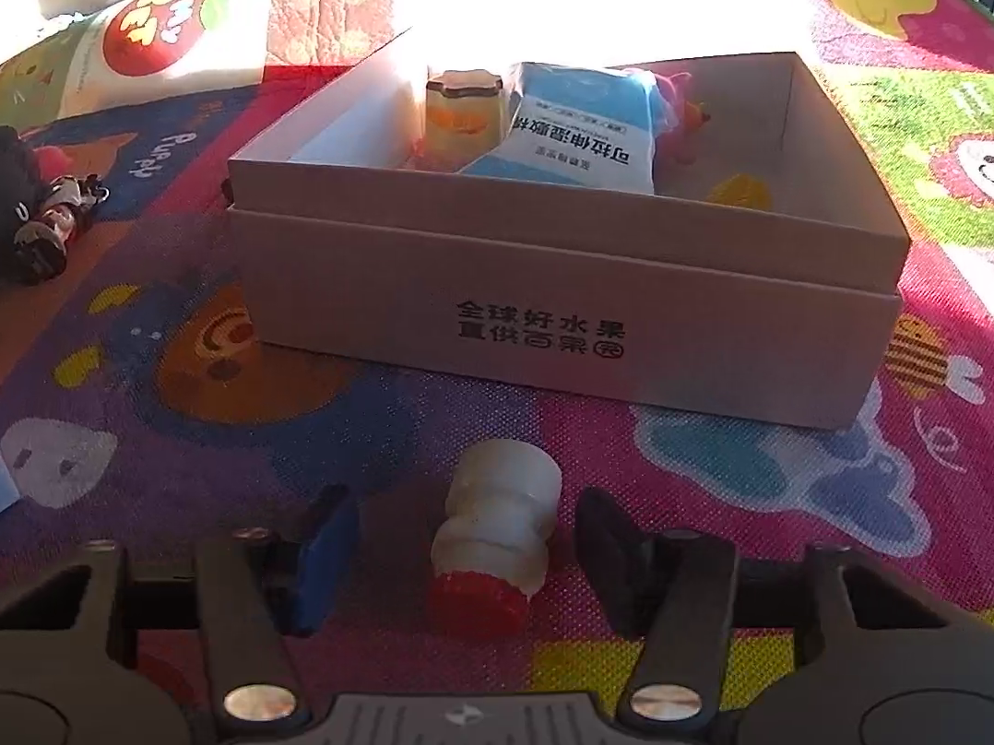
Operator: What gripper opening do I need for the small white bottle at <497, 529>?
Robot: 0.024 m.
Operator: Quick check: how far is the small white bottle at <497, 529> from the cardboard box at <666, 301>?
Robot: 0.076 m.
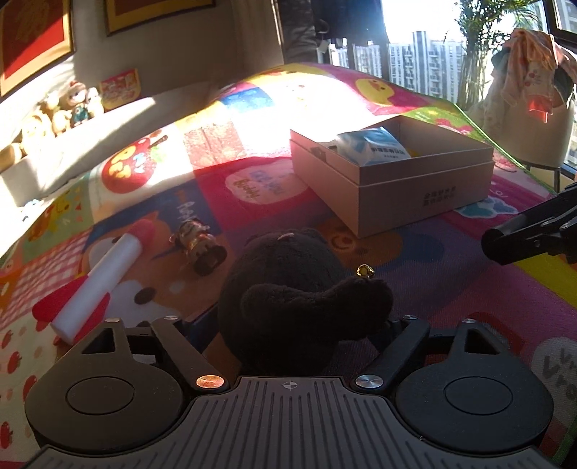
Operator: What gripper opening do I need for the small figurine at <193, 238>?
Robot: 0.029 m.
Operator: Quick check: how far is the black plush toy at <289, 300> from the small figurine at <193, 238>?
Robot: 0.165 m.
